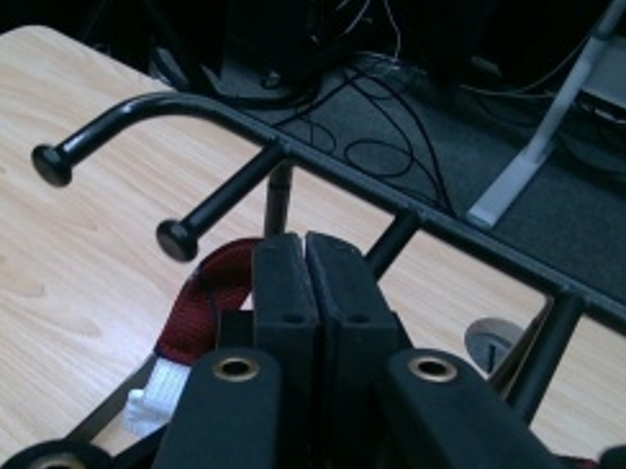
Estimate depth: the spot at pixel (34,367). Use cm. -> About 30.2 cm.
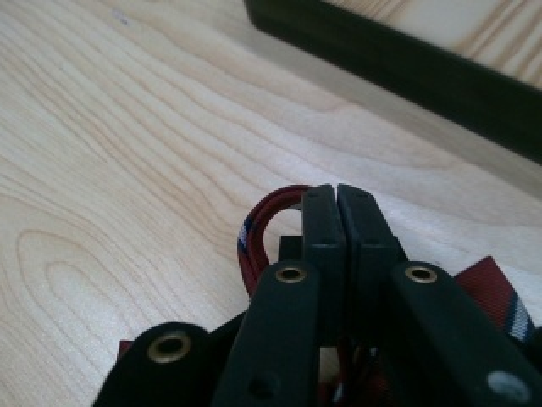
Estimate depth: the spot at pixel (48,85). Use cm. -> About 19.6 cm.
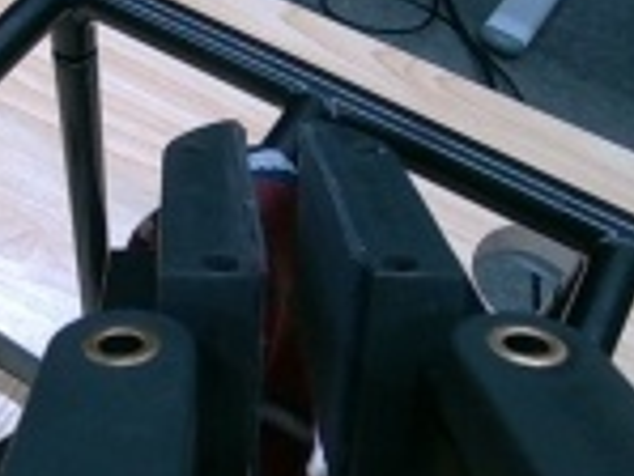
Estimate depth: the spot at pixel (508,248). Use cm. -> About 36.9 cm.
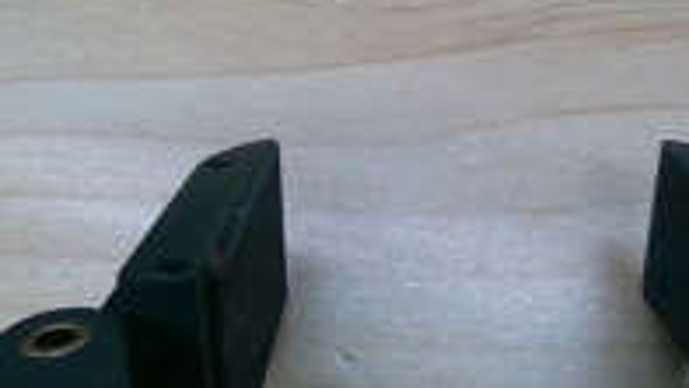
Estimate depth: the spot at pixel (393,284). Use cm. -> About 10.9 cm.
